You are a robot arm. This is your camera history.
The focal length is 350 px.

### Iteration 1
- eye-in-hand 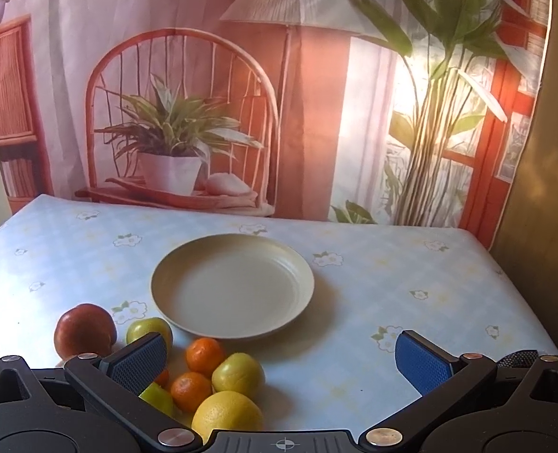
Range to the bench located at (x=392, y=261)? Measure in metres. ~0.515 metres
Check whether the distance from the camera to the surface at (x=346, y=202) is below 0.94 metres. yes
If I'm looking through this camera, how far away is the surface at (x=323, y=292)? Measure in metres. ~0.443 metres
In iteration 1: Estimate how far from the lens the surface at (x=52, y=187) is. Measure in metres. ~0.739 metres

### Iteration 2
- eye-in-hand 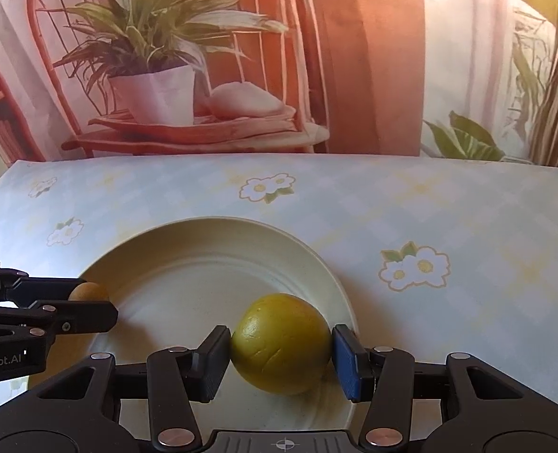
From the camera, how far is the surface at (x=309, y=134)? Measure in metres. ~0.421 metres

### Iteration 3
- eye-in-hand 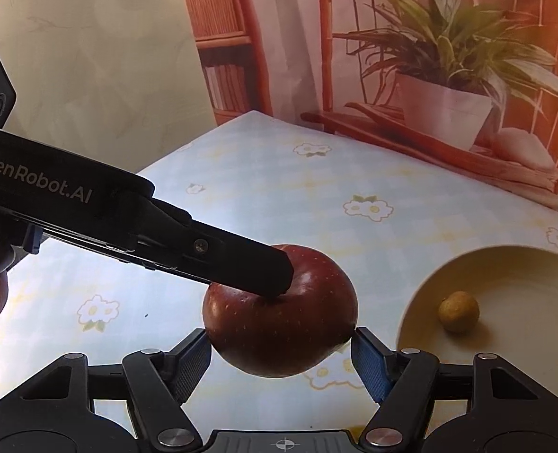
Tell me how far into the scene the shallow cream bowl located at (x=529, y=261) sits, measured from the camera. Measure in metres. ~0.220 metres
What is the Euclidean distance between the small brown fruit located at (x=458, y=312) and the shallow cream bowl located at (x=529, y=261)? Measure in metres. ~0.088 metres
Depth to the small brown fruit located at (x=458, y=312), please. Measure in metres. ~0.194 metres
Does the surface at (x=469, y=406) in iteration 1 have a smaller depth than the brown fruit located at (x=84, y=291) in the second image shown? yes
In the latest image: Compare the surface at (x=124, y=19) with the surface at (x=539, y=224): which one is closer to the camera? the surface at (x=539, y=224)
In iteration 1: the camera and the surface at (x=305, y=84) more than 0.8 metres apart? no
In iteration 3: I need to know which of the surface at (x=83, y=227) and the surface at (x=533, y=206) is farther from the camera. the surface at (x=533, y=206)
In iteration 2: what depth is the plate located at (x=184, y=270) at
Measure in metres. ~0.230 metres
